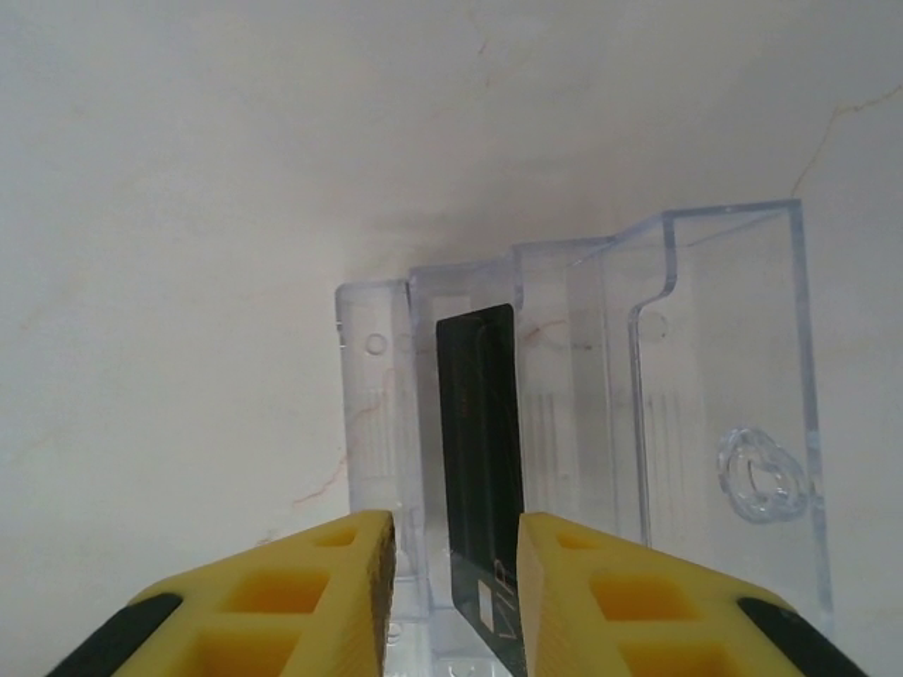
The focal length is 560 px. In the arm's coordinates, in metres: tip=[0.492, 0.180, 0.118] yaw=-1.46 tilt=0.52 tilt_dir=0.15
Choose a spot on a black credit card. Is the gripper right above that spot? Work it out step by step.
Black credit card: pixel (474, 342)
Where the gripper would land: (460, 471)
Error right in the image ≈ 0.004 m
Error up in the image ≈ 0.035 m
Image right, in the arm's axes = (cos(yaw), sin(yaw)) = (cos(-1.46), sin(-1.46)) = (0.111, -0.994)
Image up, in the arm's axes = (-sin(yaw), cos(yaw)) = (0.994, 0.111)
Move = error right × image right + error up × image up = 0.004 × (0.111, -0.994) + 0.035 × (0.994, 0.111) = (0.035, 0.000) m
Goal = tip + move = (0.492, 0.180) + (0.035, 0.000) = (0.527, 0.180) m
Length of the move = √(0.035² + 0.000²) = 0.035 m
Lined up (within 0.02 m)? 0.035 ≥ 0.02, so no
